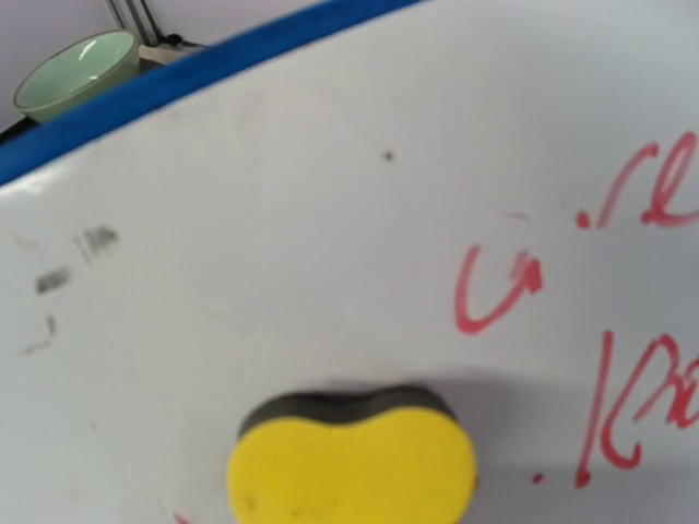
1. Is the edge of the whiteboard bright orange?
No, the edge of the whiteboard is blue.
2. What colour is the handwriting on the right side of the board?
The handwriting is red.
3. Need to know the nearer one: the surface at (189, 134) or the surface at (21, 50).
The surface at (189, 134), I think.
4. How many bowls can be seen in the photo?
There is one bowl.
5. The surface at (8, 16) or the surface at (359, 226), farther from camera?
The surface at (8, 16) sits farther back.
